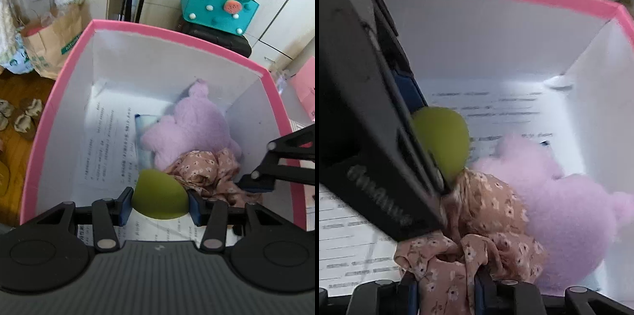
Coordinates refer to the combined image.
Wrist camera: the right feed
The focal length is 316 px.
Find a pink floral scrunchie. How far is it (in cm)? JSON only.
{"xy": [473, 244], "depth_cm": 13.3}
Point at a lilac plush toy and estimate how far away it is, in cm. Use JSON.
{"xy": [567, 219], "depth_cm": 18.1}
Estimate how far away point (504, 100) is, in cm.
25.4
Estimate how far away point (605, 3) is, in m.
0.162
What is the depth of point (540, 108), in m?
0.259
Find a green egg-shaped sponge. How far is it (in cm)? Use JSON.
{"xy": [444, 135], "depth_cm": 16.1}
